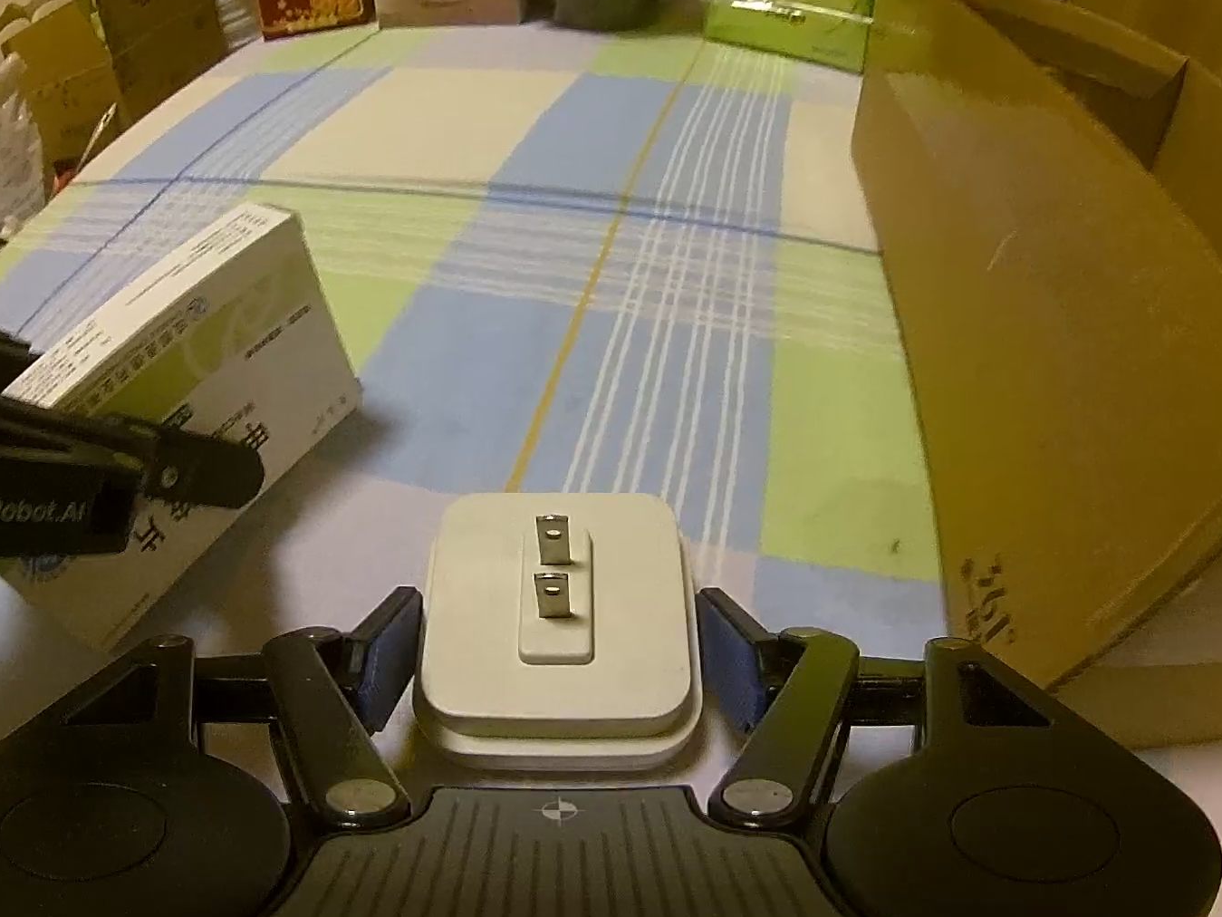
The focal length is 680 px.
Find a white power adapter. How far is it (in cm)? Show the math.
Position in the image: (562, 651)
Opposite edges: (424, 632), (696, 632)
Size in the image = 696 - 424 = 272 px
Actual size: about 5.0 cm
Distance = focal length * actual size / size in the image = 680 * 5.0 / 272 = 12.5 cm
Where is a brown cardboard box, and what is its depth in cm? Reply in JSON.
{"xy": [1075, 197], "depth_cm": 10.5}
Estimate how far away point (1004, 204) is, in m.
0.142
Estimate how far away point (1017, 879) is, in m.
0.038
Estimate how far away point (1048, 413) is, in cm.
12.0
